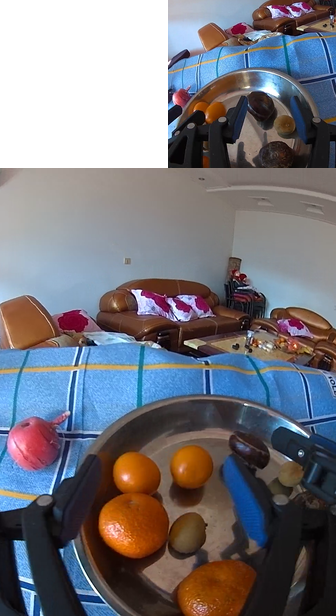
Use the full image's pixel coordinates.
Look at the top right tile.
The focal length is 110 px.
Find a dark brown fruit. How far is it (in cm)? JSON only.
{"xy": [261, 105], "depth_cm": 14.6}
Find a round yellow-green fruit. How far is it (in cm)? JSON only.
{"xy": [284, 125], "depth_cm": 12.3}
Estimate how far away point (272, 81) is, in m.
0.183
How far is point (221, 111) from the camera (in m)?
0.151
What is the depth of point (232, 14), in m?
2.127
